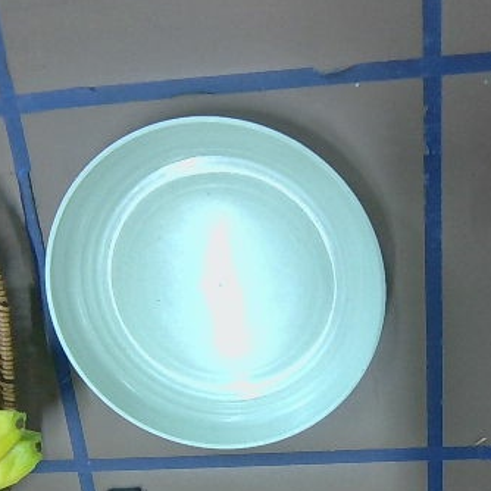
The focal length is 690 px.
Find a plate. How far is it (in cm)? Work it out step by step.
Pixel: (216, 268)
Edges: (46, 282), (384, 282)
Span in the image = 384 - 46 = 338 px
Physical span ≈ 19.4 cm
Depth = focal length · physical span / span in the image = 690 · 19.4 / 338 = 39.6 cm
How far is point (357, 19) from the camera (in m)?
0.361
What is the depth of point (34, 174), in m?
0.402
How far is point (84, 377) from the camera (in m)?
0.410
